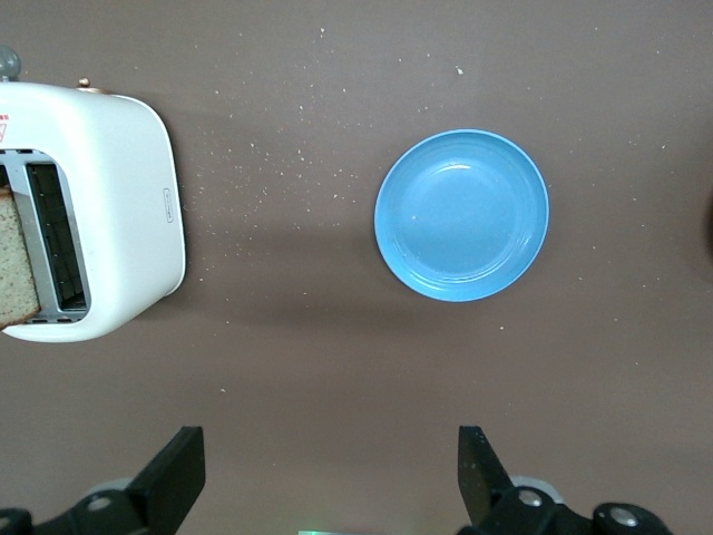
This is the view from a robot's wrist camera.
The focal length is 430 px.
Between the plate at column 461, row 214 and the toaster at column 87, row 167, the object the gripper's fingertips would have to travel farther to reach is the plate.
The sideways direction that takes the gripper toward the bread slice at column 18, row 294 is left.
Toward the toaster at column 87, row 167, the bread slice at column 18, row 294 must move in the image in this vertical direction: up.
